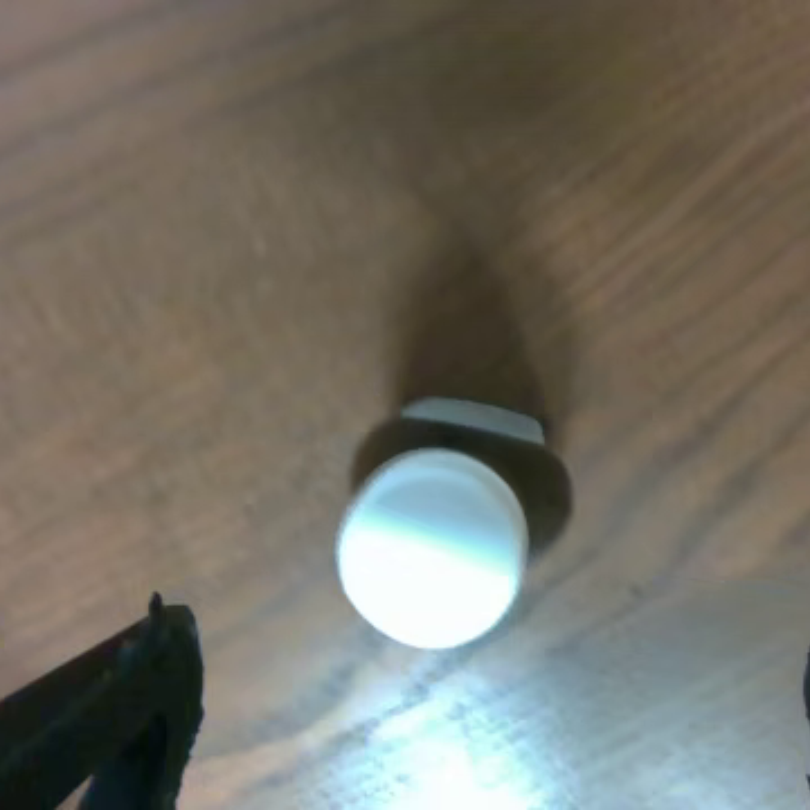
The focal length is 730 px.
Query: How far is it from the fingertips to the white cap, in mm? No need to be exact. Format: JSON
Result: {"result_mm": 32}
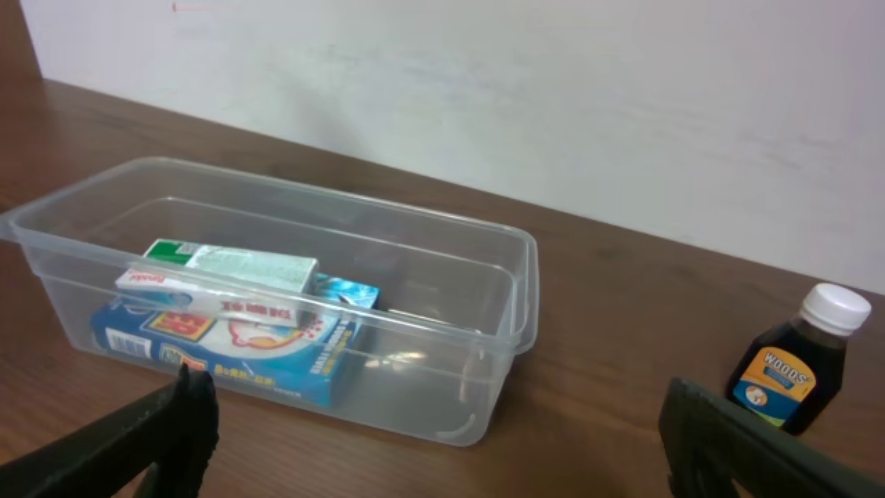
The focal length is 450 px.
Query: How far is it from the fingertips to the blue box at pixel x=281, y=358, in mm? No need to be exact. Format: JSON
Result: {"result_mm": 201}
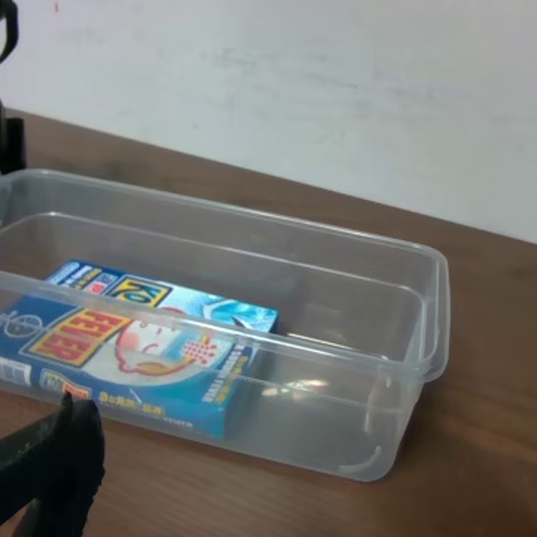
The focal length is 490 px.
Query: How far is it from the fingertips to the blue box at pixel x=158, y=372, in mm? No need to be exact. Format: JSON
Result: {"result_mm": 203}
